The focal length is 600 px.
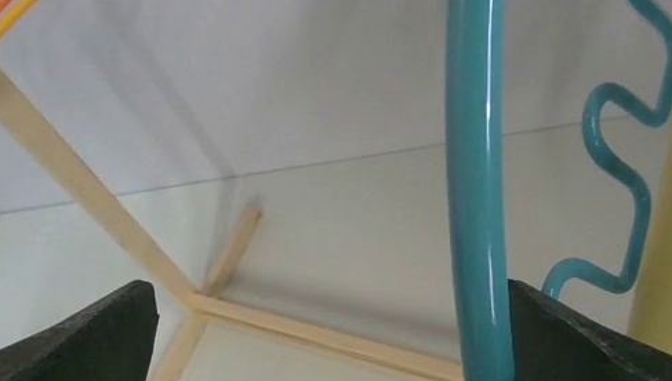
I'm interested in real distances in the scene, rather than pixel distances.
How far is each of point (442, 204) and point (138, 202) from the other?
406 mm

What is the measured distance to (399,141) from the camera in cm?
70.4

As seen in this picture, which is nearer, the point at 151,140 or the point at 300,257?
the point at 300,257

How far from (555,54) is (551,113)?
0.083 metres

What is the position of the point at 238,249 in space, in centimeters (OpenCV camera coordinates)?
(-11.3, 6.8, 68.7)

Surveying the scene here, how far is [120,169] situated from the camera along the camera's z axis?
0.769 metres

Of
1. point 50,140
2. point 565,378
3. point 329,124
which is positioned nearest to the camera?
point 565,378

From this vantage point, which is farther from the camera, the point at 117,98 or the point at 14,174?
the point at 14,174

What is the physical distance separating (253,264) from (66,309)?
9.75 inches

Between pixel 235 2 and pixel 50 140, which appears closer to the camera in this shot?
pixel 50 140

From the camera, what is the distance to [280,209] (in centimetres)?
71.5

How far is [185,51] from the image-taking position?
612 mm

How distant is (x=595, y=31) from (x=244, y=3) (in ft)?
1.085

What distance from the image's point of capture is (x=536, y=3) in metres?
0.549

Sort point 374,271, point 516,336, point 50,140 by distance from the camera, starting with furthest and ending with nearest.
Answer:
point 374,271, point 50,140, point 516,336

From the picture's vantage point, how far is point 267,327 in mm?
602

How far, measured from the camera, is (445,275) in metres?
0.601

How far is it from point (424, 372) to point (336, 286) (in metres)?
0.138

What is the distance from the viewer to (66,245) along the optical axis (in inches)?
31.02

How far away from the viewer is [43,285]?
75.7 cm

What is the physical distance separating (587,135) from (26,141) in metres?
0.527

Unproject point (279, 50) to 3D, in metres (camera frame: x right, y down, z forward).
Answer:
(-0.057, -0.140, 0.606)

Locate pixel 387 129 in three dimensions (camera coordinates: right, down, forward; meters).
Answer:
(0.058, -0.070, 0.688)
